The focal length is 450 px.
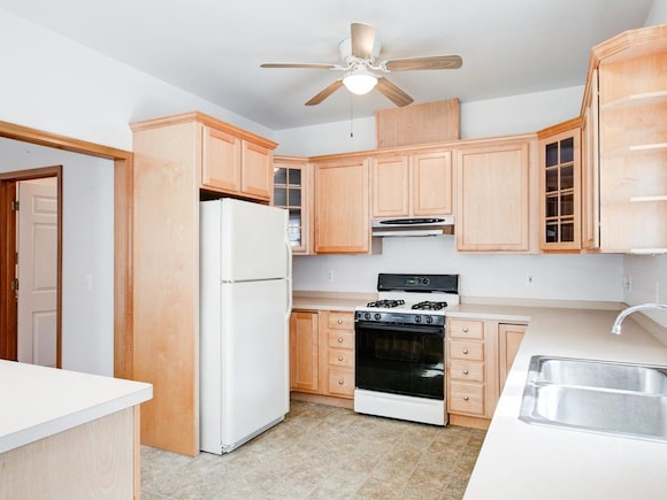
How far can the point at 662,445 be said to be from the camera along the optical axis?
0.99 m

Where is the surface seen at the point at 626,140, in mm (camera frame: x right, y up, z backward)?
(1230, 458, -1857)

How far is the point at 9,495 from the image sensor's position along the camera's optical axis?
1.05 m

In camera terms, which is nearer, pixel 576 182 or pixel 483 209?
pixel 576 182

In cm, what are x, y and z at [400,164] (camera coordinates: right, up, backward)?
(58, 72, -382)

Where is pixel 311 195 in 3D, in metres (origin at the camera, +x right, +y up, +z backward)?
(-0.20, 0.50, -4.17)

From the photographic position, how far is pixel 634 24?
2.55m

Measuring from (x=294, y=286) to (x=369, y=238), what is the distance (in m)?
1.19

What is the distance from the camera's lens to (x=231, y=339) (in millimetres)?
2908

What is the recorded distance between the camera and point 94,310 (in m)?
3.41

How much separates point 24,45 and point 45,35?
0.16 m

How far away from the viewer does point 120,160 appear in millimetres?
3118

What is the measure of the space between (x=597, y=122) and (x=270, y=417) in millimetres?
2756

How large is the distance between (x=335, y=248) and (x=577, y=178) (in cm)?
202

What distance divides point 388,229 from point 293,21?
6.01 ft

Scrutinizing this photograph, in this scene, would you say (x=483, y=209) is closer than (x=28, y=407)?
No

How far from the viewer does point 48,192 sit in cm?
447

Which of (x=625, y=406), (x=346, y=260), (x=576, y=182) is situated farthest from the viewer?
(x=346, y=260)

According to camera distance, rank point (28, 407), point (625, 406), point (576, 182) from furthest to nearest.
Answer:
point (576, 182)
point (625, 406)
point (28, 407)

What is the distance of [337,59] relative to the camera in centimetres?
308

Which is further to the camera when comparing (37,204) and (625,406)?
(37,204)

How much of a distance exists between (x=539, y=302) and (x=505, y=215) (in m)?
0.81

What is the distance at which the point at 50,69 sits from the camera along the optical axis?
8.92 feet
